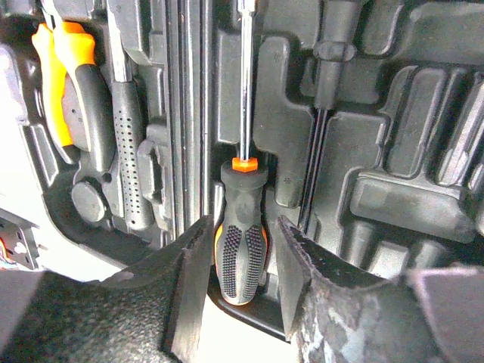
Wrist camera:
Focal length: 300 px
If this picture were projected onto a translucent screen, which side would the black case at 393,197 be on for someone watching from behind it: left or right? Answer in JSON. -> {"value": "left"}
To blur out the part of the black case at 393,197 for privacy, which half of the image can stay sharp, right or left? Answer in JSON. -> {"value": "left"}
